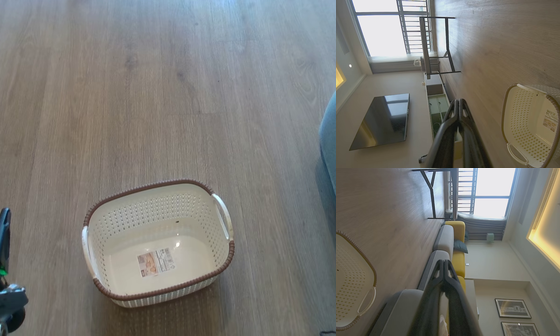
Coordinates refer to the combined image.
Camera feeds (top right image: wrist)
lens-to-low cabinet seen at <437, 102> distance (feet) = 6.0
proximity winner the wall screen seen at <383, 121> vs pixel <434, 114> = pixel <434, 114>
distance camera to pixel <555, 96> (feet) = 1.1
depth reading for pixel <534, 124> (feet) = 1.6
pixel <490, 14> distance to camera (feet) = 2.9
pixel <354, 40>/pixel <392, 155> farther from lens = pixel <354, 40>
